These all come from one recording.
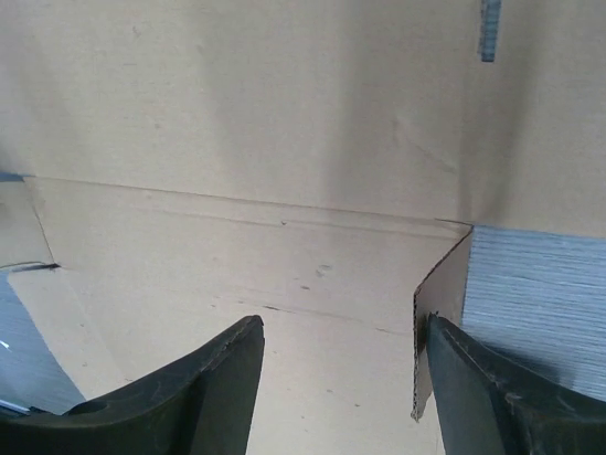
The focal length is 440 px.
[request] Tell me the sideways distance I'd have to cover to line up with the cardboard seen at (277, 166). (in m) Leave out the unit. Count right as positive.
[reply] -0.028
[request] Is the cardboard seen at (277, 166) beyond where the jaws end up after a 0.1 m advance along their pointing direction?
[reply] No.
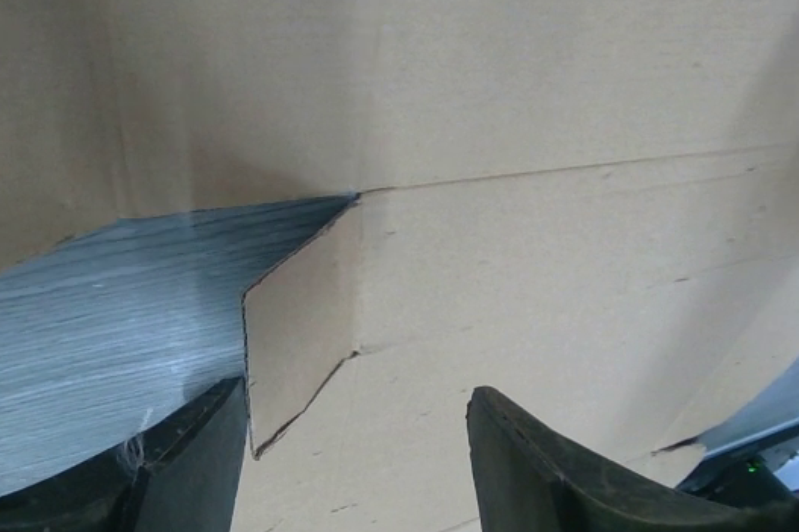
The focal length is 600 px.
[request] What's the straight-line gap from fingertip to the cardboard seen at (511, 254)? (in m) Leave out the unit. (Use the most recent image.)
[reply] 0.092
